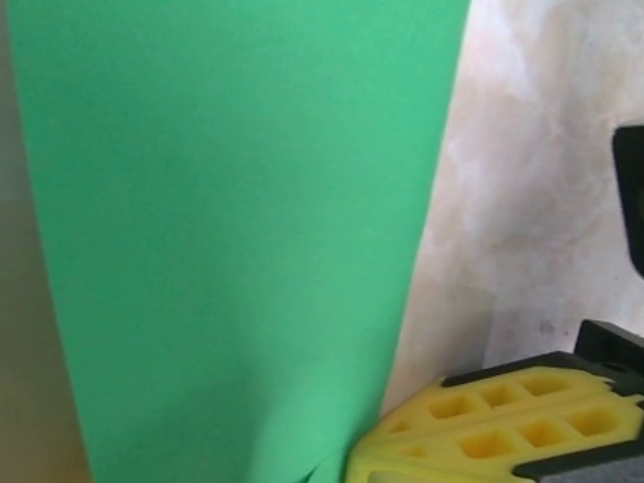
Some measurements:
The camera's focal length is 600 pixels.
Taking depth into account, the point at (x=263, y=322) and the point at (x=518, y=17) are 10.4cm apart.
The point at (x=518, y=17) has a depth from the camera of 15.3cm.
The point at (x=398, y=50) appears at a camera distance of 11.5cm.
